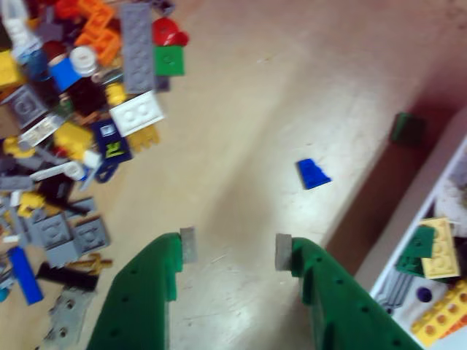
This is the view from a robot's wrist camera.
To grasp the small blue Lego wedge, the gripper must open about 2 cm.
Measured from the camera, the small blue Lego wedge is 22 cm away.
